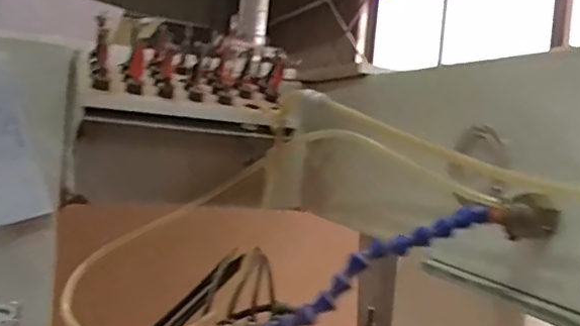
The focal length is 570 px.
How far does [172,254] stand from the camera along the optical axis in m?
0.897

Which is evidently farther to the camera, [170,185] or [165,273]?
[165,273]

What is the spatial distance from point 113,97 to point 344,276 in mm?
373

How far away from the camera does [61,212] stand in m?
0.758

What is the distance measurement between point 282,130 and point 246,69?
0.119 m

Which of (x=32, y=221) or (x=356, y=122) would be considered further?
(x=32, y=221)

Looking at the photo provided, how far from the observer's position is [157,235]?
0.858 metres

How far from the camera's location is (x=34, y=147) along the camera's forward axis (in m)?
0.706

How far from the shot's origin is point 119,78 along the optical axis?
66.7cm

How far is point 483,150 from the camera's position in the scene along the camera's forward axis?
0.513m

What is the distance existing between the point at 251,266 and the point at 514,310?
70.3cm

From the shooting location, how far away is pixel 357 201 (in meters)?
0.737

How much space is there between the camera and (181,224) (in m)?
0.863

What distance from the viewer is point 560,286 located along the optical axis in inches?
16.07

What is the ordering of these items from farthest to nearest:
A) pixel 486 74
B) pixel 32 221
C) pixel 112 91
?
pixel 32 221 → pixel 112 91 → pixel 486 74

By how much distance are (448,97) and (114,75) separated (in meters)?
0.375

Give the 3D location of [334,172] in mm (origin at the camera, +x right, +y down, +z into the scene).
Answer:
(58, 12, 727)

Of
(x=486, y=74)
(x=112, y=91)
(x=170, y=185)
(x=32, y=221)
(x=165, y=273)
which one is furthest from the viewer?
(x=165, y=273)

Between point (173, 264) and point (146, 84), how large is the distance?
0.357m

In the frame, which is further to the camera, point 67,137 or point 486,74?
point 67,137

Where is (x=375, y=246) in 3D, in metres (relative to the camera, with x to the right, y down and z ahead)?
(0.058, 0.056, 0.377)

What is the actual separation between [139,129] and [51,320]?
34.1 centimetres

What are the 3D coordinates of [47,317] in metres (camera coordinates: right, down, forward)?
(-0.337, 0.216, 0.815)
